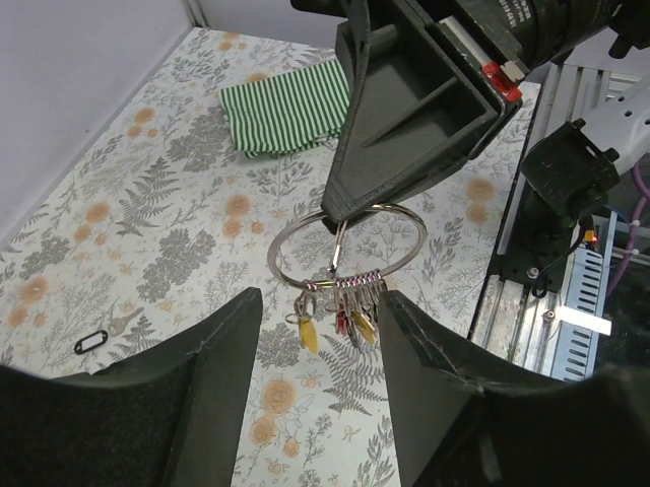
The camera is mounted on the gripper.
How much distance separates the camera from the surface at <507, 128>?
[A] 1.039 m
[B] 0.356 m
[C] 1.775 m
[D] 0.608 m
[D] 0.608 m
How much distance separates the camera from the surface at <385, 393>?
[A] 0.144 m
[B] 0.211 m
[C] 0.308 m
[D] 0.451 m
[D] 0.451 m
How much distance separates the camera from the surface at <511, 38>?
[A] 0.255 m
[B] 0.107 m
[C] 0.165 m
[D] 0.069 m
[C] 0.165 m
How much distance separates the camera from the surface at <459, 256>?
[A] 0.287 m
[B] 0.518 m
[B] 0.518 m
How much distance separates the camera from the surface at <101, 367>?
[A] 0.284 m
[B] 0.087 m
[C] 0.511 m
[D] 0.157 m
[C] 0.511 m
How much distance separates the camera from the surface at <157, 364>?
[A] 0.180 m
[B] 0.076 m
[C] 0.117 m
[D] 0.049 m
[B] 0.076 m
